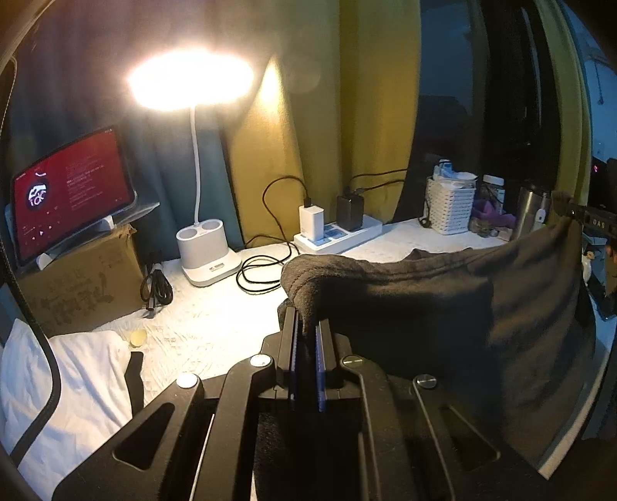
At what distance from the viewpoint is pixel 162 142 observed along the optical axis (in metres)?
0.29

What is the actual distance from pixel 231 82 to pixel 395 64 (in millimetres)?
287

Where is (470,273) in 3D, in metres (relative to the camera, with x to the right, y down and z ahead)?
(0.143, 0.017, 0.172)

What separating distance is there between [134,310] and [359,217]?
1.449ft

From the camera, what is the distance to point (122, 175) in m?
0.27

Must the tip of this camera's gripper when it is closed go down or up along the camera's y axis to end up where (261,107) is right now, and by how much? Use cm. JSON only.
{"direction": "up", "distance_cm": 25.9}

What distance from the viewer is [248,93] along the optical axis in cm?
29.0

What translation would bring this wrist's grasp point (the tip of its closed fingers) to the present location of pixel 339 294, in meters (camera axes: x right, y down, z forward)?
(0.020, -0.010, 0.012)

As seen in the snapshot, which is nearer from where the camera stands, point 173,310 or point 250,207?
point 173,310

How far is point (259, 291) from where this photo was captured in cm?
35.3

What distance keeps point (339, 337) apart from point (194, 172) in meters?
0.36

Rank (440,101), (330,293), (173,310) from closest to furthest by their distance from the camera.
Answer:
(330,293) → (173,310) → (440,101)

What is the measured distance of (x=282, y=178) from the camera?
396 millimetres

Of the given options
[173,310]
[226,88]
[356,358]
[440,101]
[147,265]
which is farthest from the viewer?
[440,101]

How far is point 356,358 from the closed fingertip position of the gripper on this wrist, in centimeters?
5.4

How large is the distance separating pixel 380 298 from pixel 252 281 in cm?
26.7

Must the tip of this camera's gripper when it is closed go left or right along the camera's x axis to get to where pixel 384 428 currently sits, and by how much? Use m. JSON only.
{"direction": "right", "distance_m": 0.020}

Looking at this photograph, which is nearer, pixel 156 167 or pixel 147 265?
pixel 156 167

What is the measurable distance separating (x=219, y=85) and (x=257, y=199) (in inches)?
8.54

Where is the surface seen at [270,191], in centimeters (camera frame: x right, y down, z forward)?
(-6.5, -11.3, 41.2)

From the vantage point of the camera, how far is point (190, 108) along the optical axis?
0.27 m

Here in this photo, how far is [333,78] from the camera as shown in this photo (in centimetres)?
33.4

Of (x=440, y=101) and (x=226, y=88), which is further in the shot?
(x=440, y=101)

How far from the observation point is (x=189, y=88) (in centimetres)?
23.1

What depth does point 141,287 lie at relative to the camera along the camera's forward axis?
28.8cm

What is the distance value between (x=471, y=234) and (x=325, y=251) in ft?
1.25

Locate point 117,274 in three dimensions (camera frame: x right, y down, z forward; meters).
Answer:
(-0.274, 0.029, 0.262)
